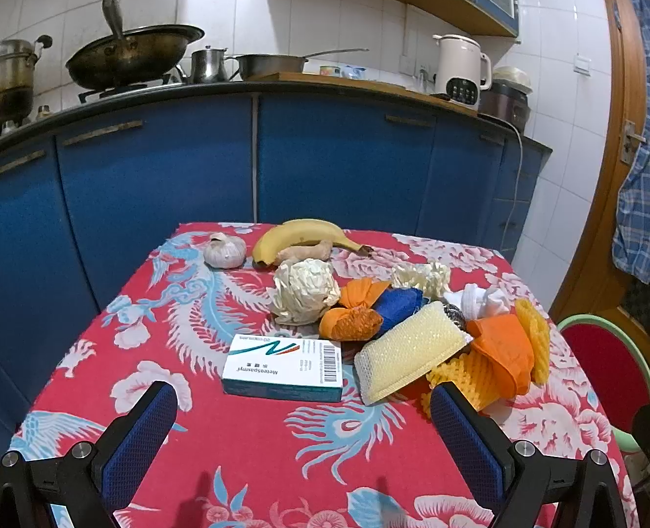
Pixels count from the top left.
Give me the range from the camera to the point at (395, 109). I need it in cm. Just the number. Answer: 63.9
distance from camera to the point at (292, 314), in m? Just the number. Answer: 0.272
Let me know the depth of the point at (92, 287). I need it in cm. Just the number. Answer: 49.7
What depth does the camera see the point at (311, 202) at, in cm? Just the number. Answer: 66.6
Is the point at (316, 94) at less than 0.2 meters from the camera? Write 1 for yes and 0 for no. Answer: 0
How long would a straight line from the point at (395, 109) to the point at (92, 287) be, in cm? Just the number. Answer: 78.3
